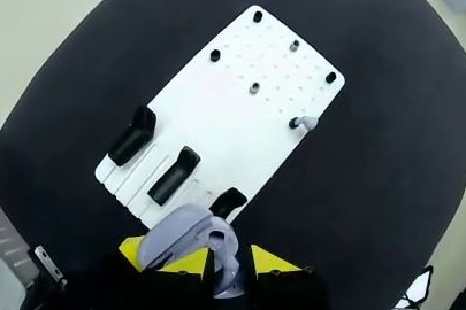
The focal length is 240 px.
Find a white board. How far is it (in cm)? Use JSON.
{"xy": [241, 134], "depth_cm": 26.8}
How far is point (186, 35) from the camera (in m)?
0.271
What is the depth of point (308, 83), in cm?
27.9
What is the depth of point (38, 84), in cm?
25.0
